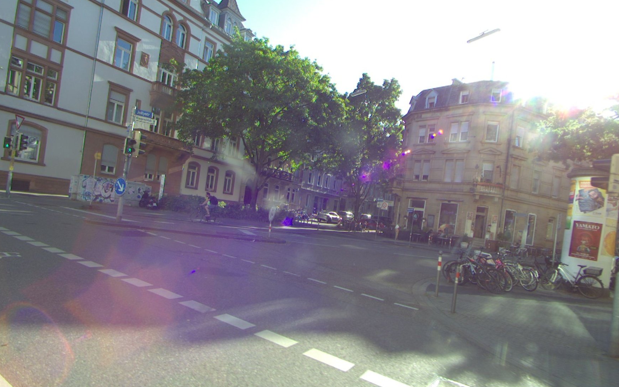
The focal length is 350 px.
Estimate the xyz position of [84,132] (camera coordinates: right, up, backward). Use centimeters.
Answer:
(-1616, 421, -2560)

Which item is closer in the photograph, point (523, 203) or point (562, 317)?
point (562, 317)

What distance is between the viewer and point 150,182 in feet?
98.4

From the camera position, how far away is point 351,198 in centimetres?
6295

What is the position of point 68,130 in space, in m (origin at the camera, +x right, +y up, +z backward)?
(-16.78, 4.20, -24.84)

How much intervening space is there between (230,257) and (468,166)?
27.5 metres

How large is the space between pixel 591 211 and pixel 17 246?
1589 centimetres

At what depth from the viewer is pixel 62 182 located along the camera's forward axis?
24.7 meters

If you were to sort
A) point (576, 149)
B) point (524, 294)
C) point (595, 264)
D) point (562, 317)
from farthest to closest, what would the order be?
point (576, 149)
point (595, 264)
point (524, 294)
point (562, 317)

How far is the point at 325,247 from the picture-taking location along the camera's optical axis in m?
15.7

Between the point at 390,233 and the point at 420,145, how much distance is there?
9.69 metres

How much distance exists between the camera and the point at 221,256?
9.23m

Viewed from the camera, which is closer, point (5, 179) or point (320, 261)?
point (320, 261)

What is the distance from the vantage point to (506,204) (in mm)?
30387

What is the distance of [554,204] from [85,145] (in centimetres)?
4034

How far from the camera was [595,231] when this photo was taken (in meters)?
11.5

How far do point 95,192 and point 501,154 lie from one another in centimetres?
3148

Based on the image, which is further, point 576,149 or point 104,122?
point 104,122

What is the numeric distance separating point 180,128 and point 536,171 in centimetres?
3108

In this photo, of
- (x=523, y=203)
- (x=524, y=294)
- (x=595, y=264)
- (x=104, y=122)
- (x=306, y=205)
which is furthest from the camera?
(x=306, y=205)

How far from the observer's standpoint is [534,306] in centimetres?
828

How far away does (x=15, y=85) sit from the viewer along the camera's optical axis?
2669 cm

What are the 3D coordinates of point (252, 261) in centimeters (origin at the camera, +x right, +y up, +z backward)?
(-151, -175, -933)
